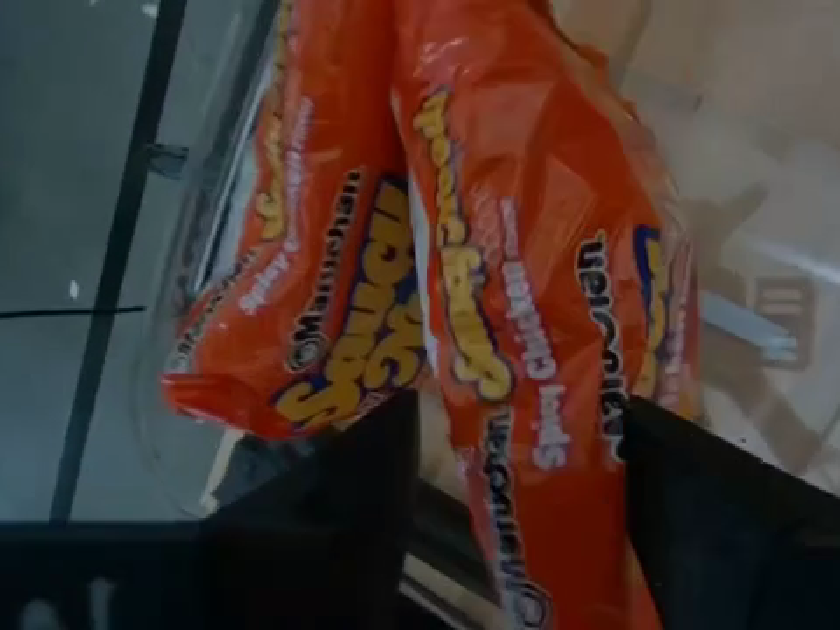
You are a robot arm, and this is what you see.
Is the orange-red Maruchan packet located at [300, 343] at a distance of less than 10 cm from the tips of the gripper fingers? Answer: yes
